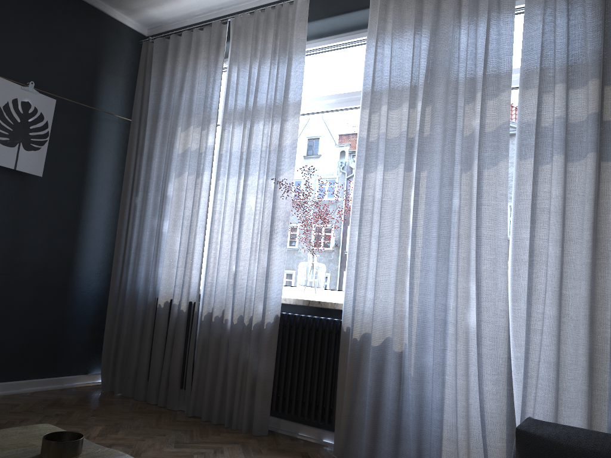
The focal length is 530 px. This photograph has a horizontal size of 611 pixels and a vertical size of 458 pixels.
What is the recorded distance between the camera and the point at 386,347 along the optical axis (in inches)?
111

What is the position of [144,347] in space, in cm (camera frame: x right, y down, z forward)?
(-116, 79, 381)

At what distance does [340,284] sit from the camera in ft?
11.4

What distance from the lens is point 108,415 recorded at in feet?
10.9

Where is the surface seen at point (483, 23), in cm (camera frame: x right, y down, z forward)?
(94, -113, 280)

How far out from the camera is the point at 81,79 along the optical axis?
13.3 feet

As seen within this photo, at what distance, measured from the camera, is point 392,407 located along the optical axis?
2704mm

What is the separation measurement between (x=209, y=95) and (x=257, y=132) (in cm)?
56

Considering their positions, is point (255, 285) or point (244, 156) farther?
point (244, 156)

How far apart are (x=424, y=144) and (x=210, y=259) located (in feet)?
5.23

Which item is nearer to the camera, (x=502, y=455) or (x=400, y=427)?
(x=502, y=455)

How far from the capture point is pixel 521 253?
251 centimetres

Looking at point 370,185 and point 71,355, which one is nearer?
point 370,185

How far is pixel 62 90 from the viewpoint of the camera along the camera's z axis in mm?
3946

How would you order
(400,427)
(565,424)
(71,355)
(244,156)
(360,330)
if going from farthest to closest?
(71,355), (244,156), (360,330), (400,427), (565,424)

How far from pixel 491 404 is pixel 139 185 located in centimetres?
301

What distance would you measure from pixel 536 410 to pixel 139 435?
2.09 meters

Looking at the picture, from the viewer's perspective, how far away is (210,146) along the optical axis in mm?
3787

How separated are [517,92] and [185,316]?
2.53 meters

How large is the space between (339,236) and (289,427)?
125 centimetres

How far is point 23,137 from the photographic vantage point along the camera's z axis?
359 centimetres

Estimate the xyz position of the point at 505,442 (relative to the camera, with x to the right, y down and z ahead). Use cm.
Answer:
(90, 93, 240)

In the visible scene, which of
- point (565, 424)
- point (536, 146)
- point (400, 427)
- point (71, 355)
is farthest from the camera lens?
point (71, 355)
